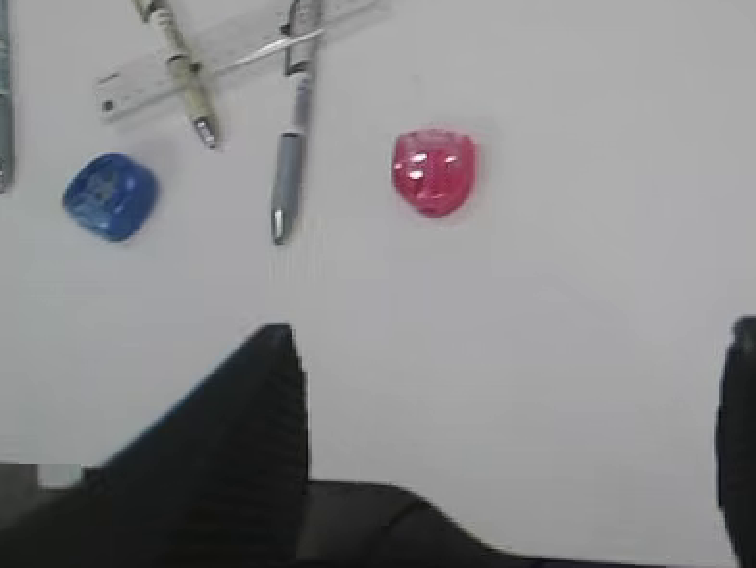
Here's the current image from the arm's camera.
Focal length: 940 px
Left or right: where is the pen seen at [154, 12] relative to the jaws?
left

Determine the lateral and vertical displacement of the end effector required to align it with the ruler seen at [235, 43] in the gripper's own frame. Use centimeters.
left by 13.4 centimeters, down by 8.0 centimeters

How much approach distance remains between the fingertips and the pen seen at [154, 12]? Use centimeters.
39.8 centimeters

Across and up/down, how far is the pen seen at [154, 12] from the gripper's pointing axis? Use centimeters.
left by 18.1 centimeters, down by 7.0 centimeters

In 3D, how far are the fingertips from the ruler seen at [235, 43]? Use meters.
0.408 meters

